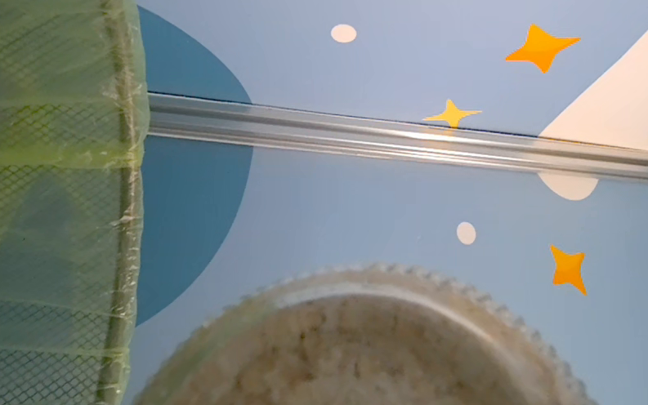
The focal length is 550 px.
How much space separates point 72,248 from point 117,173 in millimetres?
37

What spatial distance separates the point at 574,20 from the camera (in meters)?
0.45

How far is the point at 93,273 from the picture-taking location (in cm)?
26.0

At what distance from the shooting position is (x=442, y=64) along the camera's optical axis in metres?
0.52

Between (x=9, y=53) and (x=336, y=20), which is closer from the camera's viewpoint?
(x=9, y=53)

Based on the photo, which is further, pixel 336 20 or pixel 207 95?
pixel 207 95

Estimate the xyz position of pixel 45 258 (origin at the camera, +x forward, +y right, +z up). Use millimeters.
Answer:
(255, -117, -20)

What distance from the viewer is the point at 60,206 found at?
24.7 cm

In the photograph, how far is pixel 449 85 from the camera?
55.4cm

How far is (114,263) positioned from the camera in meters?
0.26

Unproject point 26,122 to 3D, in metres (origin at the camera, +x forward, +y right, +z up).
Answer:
(0.226, -0.114, 0.031)

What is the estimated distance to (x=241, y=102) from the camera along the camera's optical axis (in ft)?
1.95

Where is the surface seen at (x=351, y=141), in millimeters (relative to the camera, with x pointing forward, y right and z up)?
(608, 34, 65)

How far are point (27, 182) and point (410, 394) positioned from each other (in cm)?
21.3

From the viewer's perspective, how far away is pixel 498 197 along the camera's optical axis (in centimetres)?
64.3

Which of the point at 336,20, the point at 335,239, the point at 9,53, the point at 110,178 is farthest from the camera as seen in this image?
the point at 335,239

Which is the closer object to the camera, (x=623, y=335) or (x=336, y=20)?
(x=336, y=20)

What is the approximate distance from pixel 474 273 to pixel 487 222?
0.195ft

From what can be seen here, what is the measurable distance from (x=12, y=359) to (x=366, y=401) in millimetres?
229

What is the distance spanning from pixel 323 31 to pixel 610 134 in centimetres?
38.8

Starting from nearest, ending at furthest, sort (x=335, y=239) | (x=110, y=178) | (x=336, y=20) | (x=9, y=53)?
(x=9, y=53), (x=110, y=178), (x=336, y=20), (x=335, y=239)

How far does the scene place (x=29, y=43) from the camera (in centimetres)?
19.9

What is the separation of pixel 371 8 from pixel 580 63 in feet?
0.73
